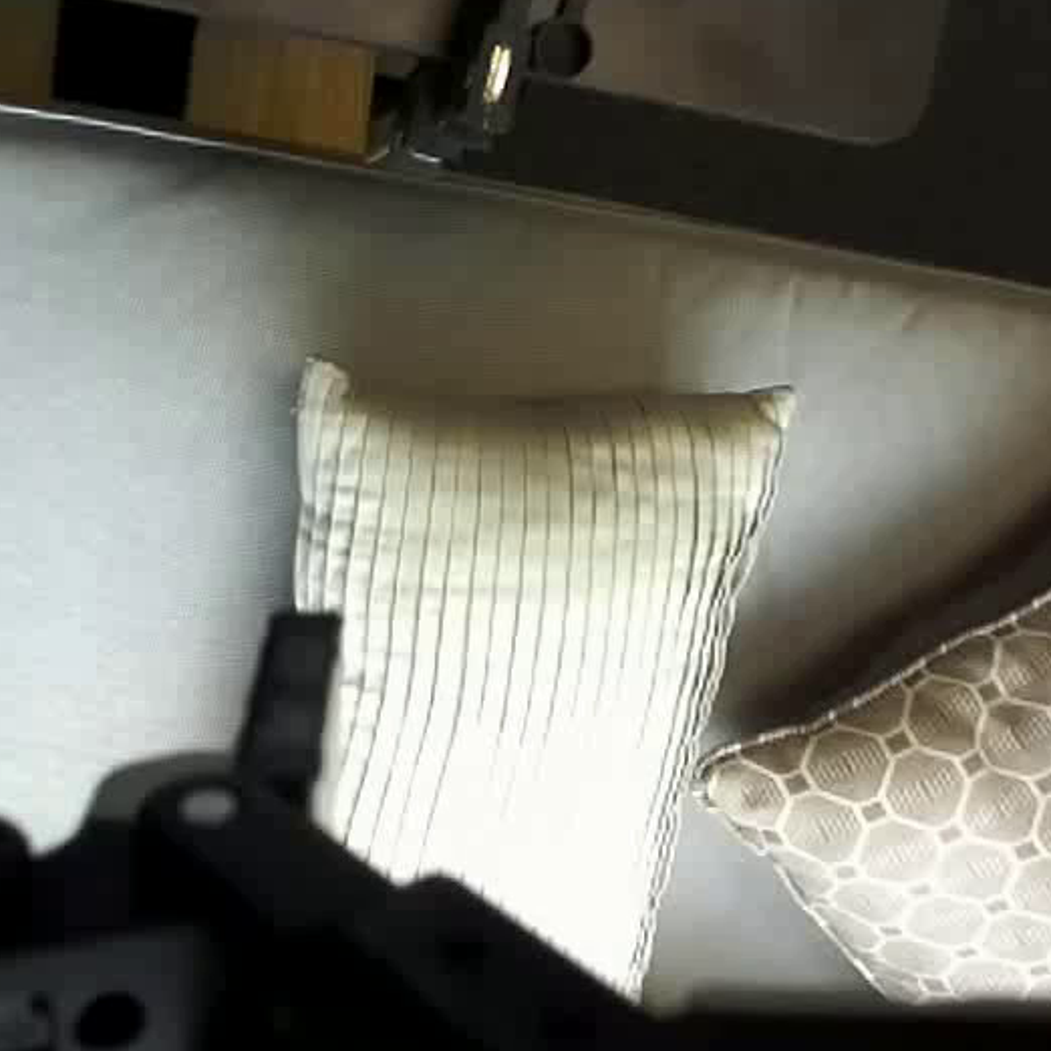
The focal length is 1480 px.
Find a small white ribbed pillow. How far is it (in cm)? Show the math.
Pixel: (530, 526)
Edges: (297, 581), (711, 692)
Size in the image = sqrt((711 - 297)**2 + (692 - 581)**2) = 429 px
True size ~ 24.1 cm
Depth = focal length * true size / size in the image = 1480 * 24.1 / 429 = 83.1 cm
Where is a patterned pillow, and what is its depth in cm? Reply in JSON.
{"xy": [933, 818], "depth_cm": 87.4}
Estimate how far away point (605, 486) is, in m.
0.791
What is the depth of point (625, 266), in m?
0.901
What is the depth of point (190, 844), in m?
0.110
